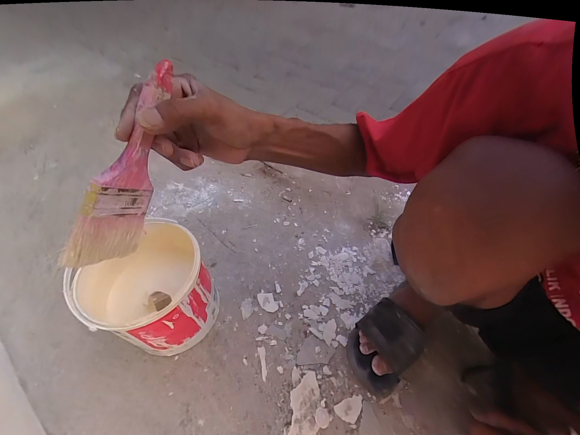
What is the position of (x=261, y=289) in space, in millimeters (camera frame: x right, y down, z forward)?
(-62, 158, 570)

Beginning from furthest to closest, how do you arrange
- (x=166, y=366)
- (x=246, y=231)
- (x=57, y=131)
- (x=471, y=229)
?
(x=57, y=131) > (x=246, y=231) > (x=166, y=366) > (x=471, y=229)

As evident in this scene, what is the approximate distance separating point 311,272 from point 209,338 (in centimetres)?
25.2

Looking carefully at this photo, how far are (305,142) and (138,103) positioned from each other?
185 mm

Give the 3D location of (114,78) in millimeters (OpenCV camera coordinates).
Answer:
(-839, -667, 1240)

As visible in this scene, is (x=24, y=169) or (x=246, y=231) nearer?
(x=246, y=231)

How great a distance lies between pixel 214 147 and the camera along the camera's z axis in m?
0.274

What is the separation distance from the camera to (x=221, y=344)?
1.642 feet

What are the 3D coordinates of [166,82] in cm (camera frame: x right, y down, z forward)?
(-10.0, -11.0, 21.1)

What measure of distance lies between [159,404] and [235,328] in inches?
6.63

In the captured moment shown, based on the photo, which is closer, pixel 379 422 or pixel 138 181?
pixel 138 181

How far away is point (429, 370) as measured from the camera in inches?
19.11

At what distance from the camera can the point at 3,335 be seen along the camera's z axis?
0.495m

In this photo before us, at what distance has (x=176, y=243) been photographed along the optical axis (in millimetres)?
500

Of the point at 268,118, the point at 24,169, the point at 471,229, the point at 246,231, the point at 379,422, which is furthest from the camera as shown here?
the point at 24,169

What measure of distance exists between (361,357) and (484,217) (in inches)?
15.36

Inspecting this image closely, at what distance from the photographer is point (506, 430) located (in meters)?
0.378

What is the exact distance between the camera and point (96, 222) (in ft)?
0.682

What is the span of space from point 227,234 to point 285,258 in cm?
16.2

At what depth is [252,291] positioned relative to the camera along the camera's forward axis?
0.569m

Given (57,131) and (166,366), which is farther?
(57,131)

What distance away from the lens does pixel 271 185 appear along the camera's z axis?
0.816 meters

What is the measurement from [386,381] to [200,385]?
1.072ft
